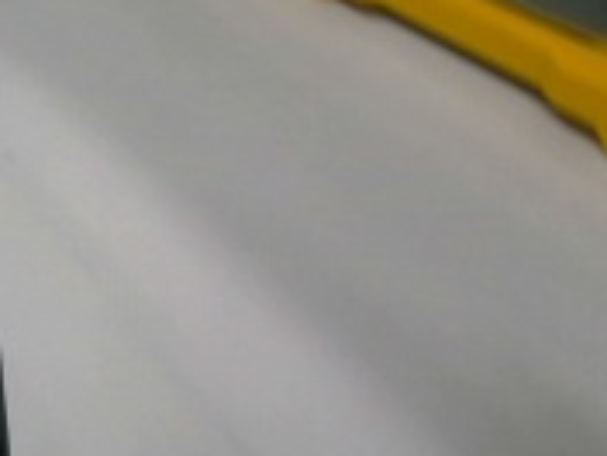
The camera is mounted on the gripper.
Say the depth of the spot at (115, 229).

9.2 in

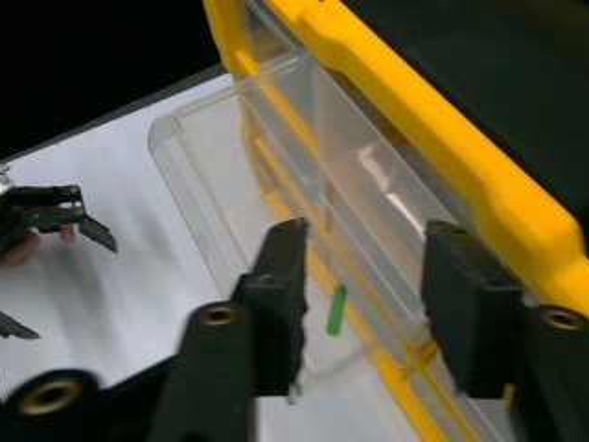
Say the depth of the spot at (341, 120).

7.3 in

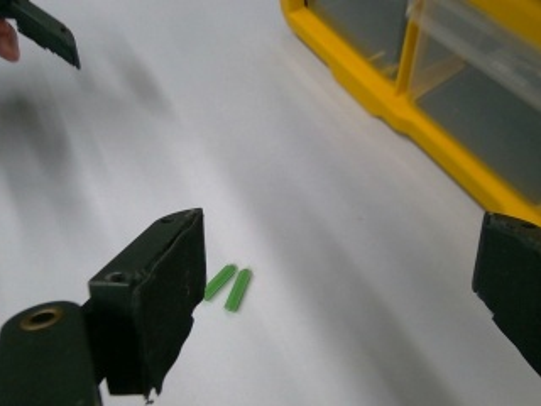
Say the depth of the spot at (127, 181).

10.8 in

